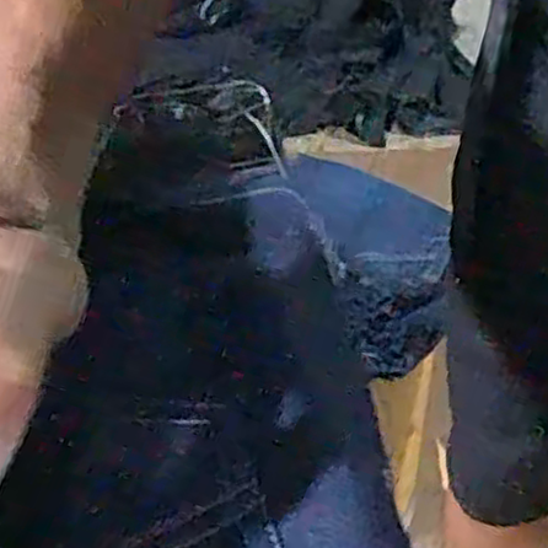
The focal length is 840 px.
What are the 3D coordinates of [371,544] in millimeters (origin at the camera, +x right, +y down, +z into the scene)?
(23, 65, 199)

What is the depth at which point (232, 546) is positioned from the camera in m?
0.205

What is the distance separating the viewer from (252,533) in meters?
0.206

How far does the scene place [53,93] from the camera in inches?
10.98

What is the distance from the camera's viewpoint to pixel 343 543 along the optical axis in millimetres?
200

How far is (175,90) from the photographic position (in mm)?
381

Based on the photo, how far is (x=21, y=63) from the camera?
0.285m

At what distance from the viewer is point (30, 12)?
301mm

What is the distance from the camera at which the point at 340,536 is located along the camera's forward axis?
0.659 feet

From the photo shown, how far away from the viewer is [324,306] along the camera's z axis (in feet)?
0.958
